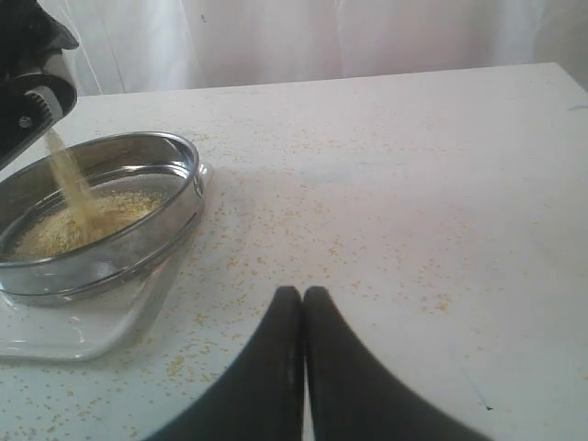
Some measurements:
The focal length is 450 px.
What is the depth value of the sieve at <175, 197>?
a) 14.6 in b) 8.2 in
a

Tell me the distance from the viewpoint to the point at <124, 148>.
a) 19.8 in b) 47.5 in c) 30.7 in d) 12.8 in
a

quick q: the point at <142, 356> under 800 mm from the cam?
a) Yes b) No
a

